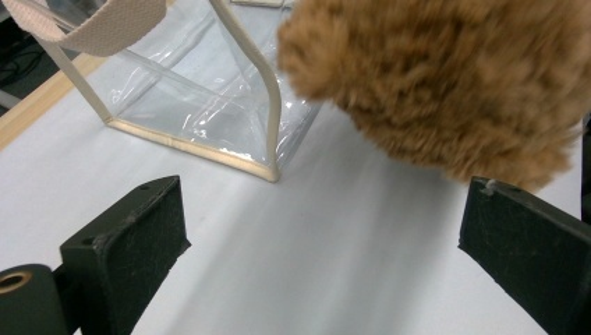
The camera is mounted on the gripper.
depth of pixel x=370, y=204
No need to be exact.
24cm.
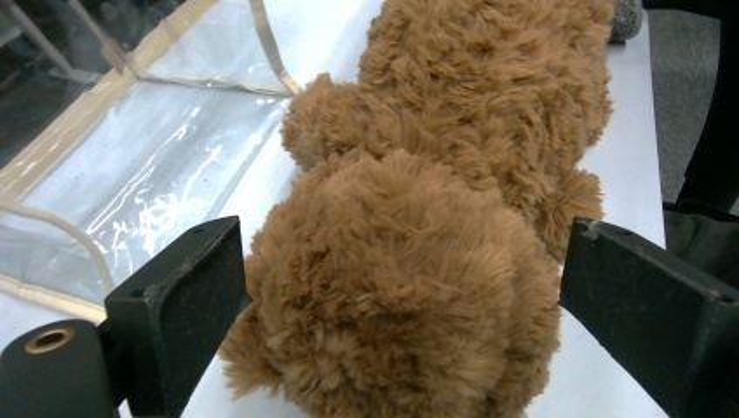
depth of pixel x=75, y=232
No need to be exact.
31cm.
